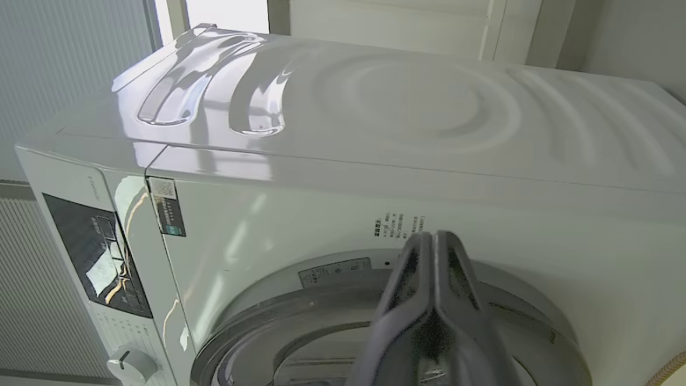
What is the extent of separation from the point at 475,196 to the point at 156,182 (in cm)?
28.5

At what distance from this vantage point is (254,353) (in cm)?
48.3

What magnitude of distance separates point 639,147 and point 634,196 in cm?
11.5

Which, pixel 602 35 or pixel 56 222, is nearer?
pixel 56 222

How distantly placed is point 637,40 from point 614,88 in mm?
250

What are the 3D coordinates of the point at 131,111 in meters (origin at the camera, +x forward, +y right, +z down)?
(0.490, -0.220, -0.087)

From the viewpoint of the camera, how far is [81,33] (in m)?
1.538

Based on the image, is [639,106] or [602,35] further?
[602,35]

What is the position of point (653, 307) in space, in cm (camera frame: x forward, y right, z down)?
(42.4, 33.7, 12.7)

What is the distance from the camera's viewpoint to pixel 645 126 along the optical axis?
1.636ft

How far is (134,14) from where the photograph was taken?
4.835 ft

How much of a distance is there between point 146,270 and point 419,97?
0.365 metres

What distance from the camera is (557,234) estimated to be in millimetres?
383

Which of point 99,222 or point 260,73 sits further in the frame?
point 260,73

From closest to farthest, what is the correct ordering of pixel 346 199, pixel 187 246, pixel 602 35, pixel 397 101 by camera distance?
1. pixel 346 199
2. pixel 187 246
3. pixel 397 101
4. pixel 602 35

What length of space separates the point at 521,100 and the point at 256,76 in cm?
35.6

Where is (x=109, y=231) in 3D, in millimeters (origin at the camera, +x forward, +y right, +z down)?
(452, -219, 36)

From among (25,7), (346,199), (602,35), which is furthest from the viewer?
(25,7)

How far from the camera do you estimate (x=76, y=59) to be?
1588 millimetres

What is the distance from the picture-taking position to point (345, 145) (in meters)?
0.450

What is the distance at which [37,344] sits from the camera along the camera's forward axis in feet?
7.706

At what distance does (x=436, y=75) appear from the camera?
0.616 m

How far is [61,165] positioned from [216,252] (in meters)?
0.152
